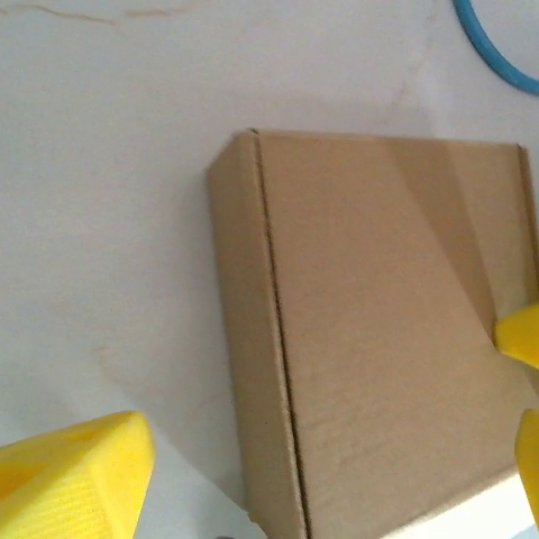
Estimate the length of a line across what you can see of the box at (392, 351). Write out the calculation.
Real size ≈ 15.0 cm
Edge pixels: (367, 137), (413, 519)
Size in the image = √((413 − 367)² + (519 − 137)²) = 385 px
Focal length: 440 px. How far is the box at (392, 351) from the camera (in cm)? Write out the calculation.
Distance from the camera = focal length × real size / size in the image = 440 × 15.0 / 385 = 17.1 cm
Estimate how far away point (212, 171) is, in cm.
18.3
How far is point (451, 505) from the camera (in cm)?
18.1
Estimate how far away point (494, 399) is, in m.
0.200
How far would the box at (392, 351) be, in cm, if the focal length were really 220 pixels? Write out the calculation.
Distance from the camera = focal length × real size / size in the image = 220 × 15.0 / 385 = 8.6 cm
